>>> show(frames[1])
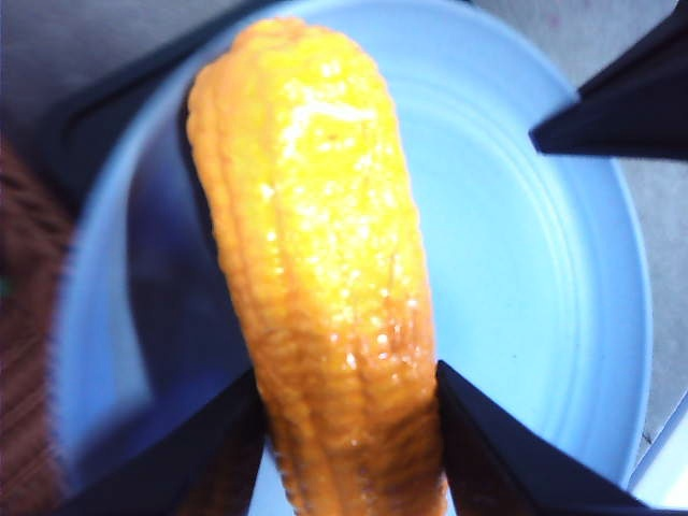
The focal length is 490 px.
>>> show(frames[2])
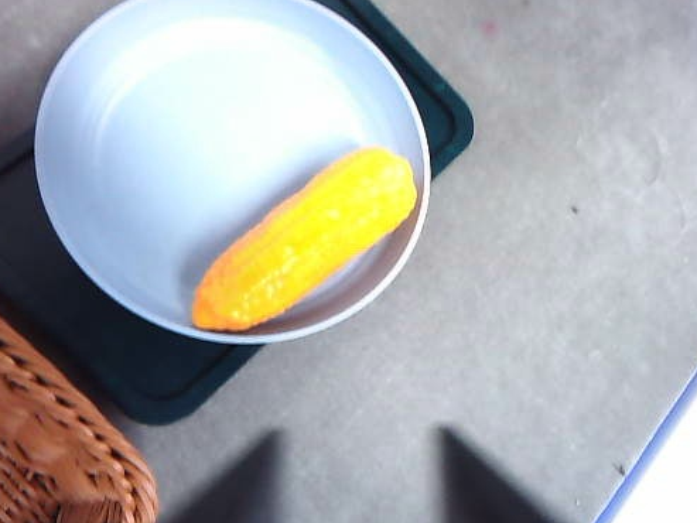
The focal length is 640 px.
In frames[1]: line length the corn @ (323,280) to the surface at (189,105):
4.5cm
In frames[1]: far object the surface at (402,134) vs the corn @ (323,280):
The surface at (402,134)
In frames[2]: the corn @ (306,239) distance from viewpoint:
31.8cm
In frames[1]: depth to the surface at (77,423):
11.4cm
